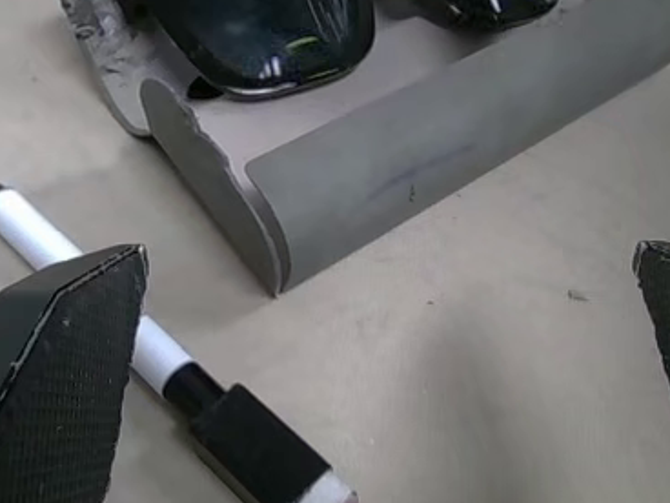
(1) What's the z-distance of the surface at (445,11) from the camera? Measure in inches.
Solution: 8.2 inches
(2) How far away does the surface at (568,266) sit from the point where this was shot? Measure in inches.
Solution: 6.7 inches
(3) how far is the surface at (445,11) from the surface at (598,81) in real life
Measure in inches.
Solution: 1.9 inches
